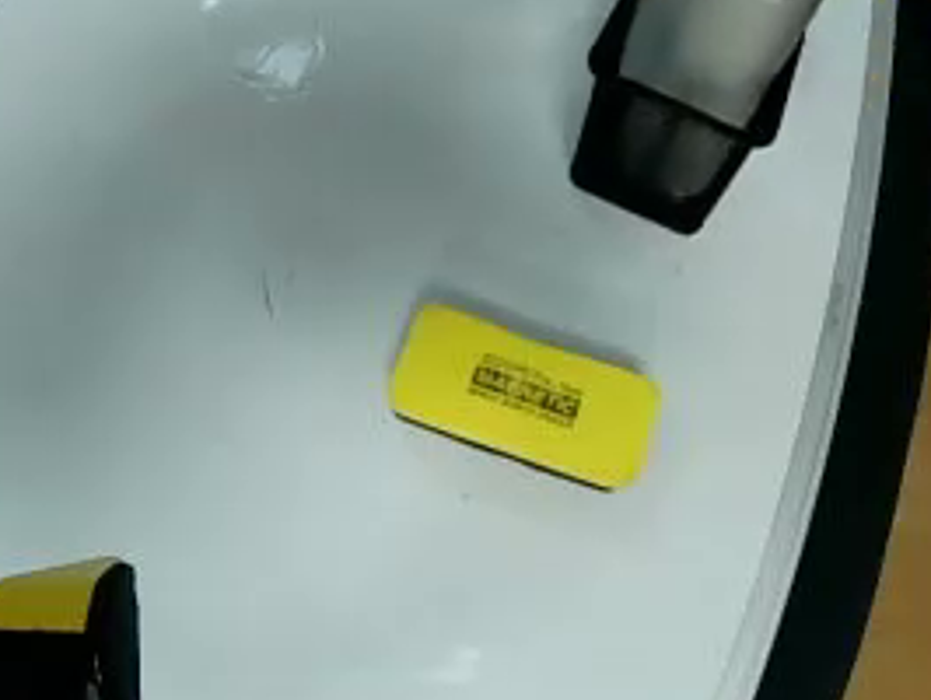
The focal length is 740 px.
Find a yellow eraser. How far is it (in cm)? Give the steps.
Location: (572, 414)
Edge pixels: (399, 354), (647, 441)
Apparent size = sqrt((647 - 399)^2 + (441 - 354)^2) = 263 px
True size: about 10.9 cm
Distance = focal length * true size / apparent size = 740 * 10.9 / 263 = 30.7 cm
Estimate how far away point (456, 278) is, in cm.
34.5
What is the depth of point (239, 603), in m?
0.277
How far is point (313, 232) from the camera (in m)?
0.346
